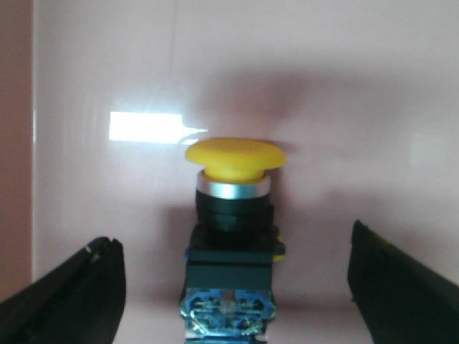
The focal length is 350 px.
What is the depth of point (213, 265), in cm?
13.2
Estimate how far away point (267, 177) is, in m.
0.137
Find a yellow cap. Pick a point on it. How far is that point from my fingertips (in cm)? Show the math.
Where the fingertips would meet: pixel (236, 260), depth ≈ 11.7 cm
Yellow cap: pixel (232, 160), depth ≈ 12.3 cm
Forward = object depth − fingertip depth = 12.3 − 11.7 = 0.6 cm
Right of the fingertips ≈ -0.1 cm
Down from the fingertips ≈ -3.3 cm
Distance = √(forward² + right² + down²) = √(0.6² + (-0.1)² + (-3.3)²) = 3.4 cm
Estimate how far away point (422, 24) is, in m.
0.152
